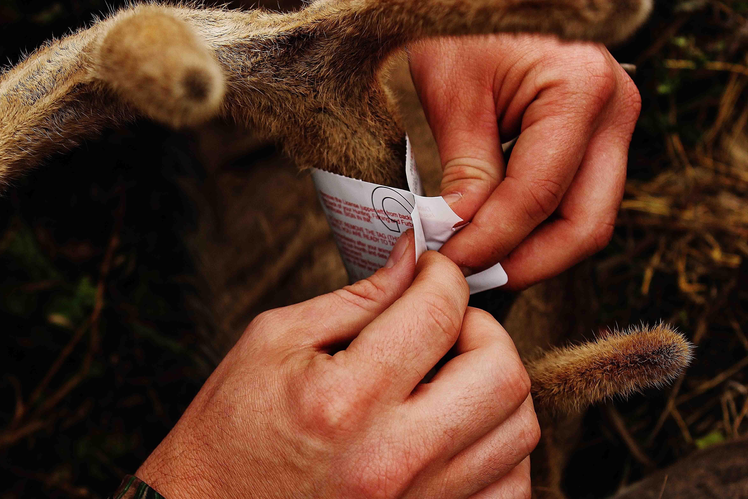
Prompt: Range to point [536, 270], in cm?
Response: Approximately 29.0 cm.

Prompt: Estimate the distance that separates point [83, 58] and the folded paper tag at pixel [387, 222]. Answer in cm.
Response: Approximately 10.7 cm.

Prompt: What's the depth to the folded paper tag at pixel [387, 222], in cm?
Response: Approximately 26.5 cm.

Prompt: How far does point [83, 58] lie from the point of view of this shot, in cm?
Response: Approximately 23.3 cm.

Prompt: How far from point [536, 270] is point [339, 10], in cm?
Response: Approximately 11.9 cm.

